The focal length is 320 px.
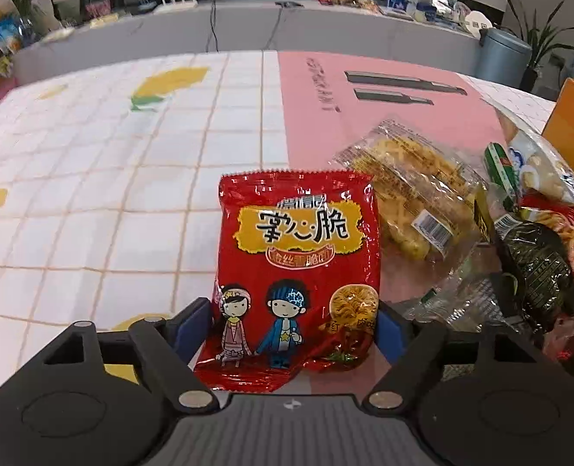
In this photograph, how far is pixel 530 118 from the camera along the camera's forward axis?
0.39 meters

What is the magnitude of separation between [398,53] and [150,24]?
3.876 ft

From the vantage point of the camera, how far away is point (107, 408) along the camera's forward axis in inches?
2.05

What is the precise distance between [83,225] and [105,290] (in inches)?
2.68

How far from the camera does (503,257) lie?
0.14 m

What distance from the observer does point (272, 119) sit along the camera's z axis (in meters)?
0.32

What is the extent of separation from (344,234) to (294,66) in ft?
1.20

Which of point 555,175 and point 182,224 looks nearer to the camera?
point 555,175

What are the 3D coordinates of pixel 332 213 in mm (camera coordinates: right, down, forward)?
(19, -8, 136)

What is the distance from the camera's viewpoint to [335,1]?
1.27 meters

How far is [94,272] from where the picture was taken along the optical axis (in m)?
0.19

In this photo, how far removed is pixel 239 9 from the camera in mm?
1155

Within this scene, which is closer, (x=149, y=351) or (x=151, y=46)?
(x=149, y=351)

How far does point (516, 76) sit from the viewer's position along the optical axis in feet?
3.68

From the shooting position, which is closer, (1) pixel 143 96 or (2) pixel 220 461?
(2) pixel 220 461

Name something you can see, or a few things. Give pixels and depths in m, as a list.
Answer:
- red noodle-snack packet (295,268): 0.129 m
- checked cloth (96,182): 0.250 m

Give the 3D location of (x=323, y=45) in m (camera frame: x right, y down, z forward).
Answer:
(0.164, -0.857, 1.299)

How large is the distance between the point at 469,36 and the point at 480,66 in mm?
167
